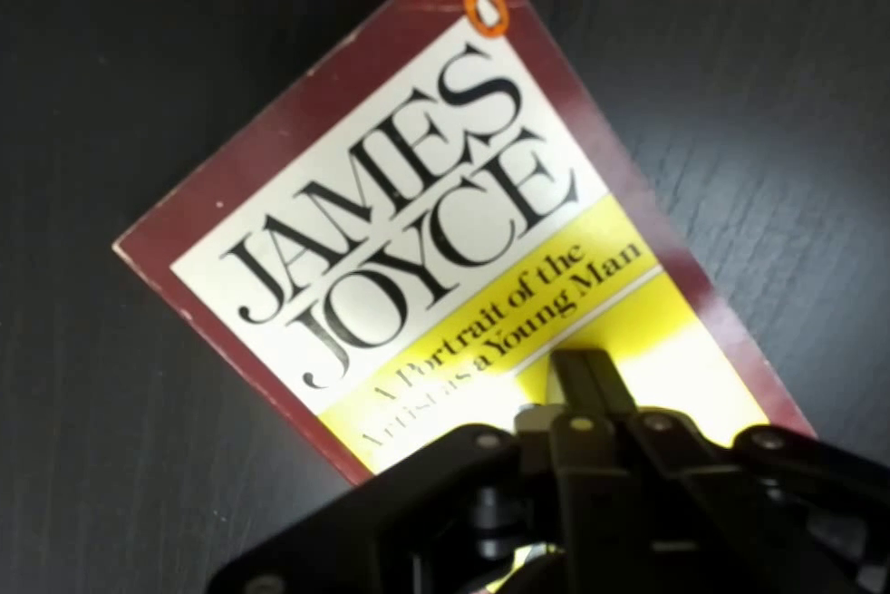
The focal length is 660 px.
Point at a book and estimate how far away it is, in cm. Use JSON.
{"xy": [413, 237], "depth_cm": 15.6}
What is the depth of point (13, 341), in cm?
17.1
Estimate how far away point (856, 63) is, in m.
0.160
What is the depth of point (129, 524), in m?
0.192
